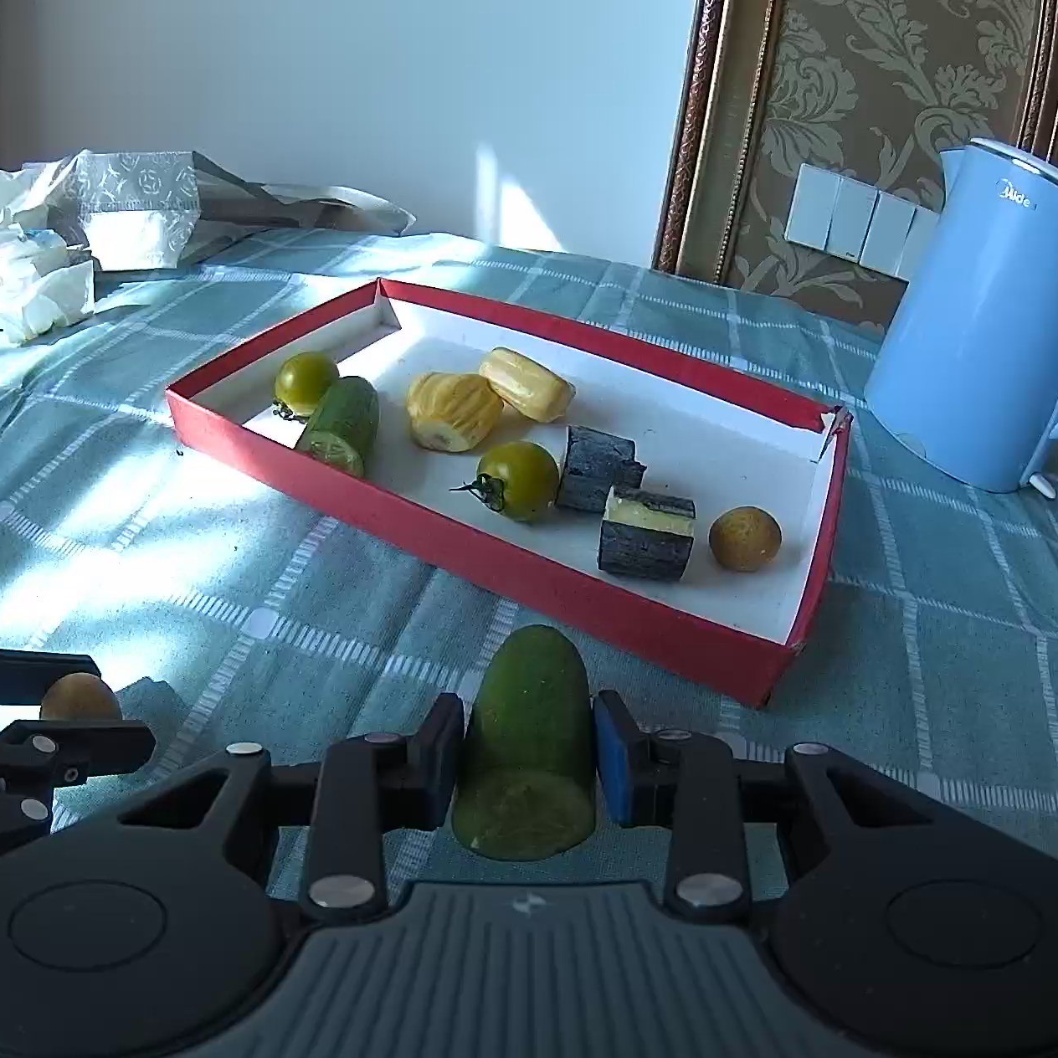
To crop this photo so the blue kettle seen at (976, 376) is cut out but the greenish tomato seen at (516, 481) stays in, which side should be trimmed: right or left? right
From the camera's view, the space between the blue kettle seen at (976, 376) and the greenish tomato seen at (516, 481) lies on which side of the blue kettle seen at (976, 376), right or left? left
